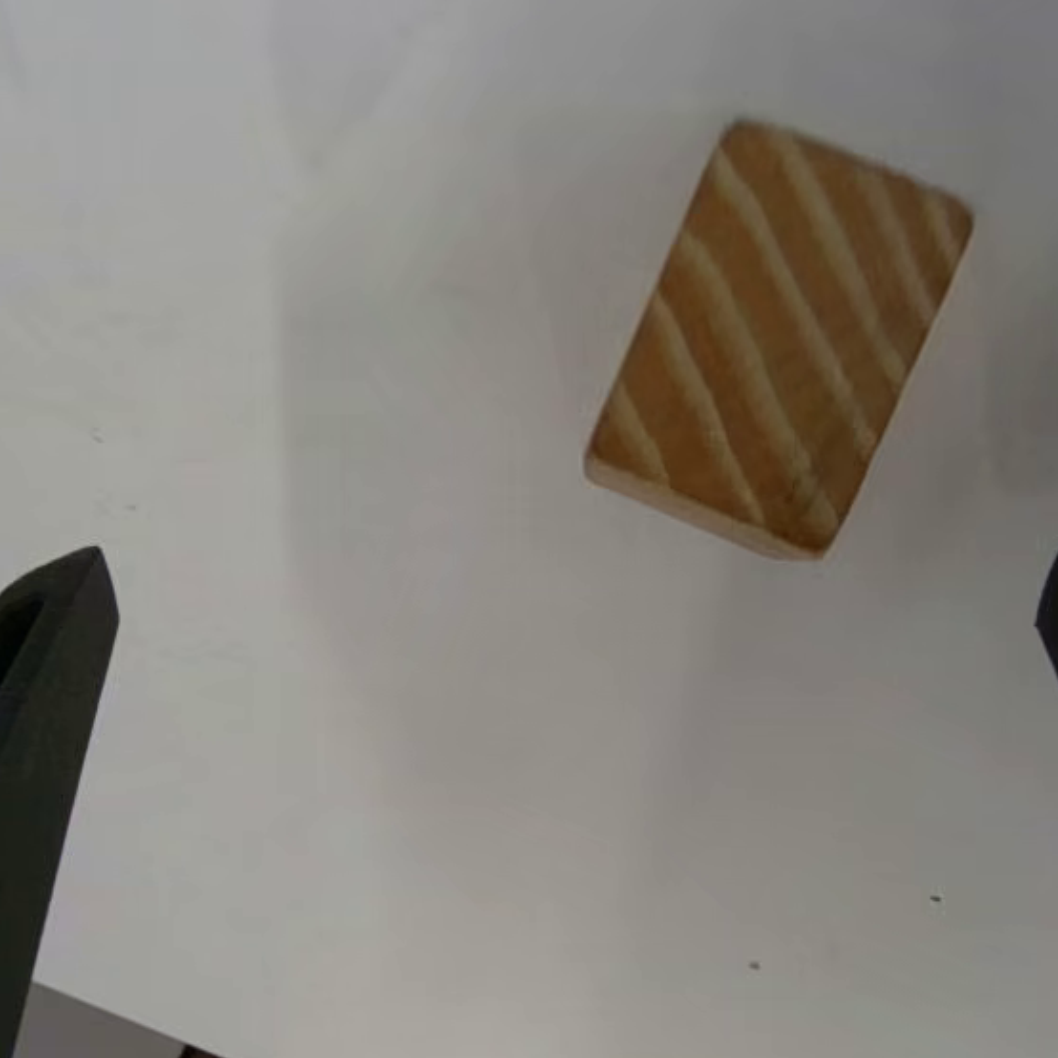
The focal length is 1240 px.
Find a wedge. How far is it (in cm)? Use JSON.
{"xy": [780, 337], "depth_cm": 11.6}
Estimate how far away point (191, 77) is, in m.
0.134
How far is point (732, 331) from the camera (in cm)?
11.6
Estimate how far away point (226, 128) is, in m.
0.137
